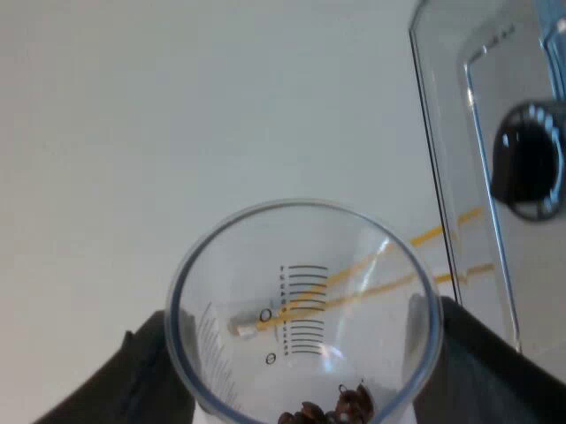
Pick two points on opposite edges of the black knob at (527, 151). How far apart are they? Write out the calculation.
Actual span ≈ 3.4 cm
Edges: (526, 218), (529, 101)
Span in the image = √((529 − 526)² + (218 − 101)²) = 117 px
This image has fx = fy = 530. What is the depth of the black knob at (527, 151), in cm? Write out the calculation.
Depth = focal length × actual span ÷ span in the image = 530 × 3.4 ÷ 117 = 15.4 cm
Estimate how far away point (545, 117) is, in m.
0.149
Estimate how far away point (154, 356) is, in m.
0.093
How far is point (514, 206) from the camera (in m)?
0.164
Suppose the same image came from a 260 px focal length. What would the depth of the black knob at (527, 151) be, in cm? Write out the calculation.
Depth = focal length × actual span ÷ span in the image = 260 × 3.4 ÷ 117 = 7.6 cm
